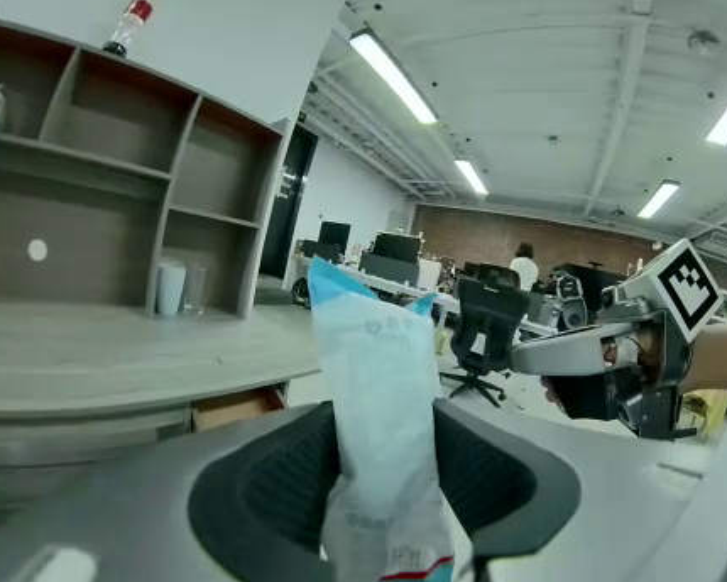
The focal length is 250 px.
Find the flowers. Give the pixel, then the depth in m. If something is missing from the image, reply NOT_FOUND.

NOT_FOUND

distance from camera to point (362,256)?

3.10 m.

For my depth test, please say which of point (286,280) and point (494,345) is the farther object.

Point (286,280).

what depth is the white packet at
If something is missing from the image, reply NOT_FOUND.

0.09 m.

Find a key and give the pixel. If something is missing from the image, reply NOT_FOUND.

NOT_FOUND

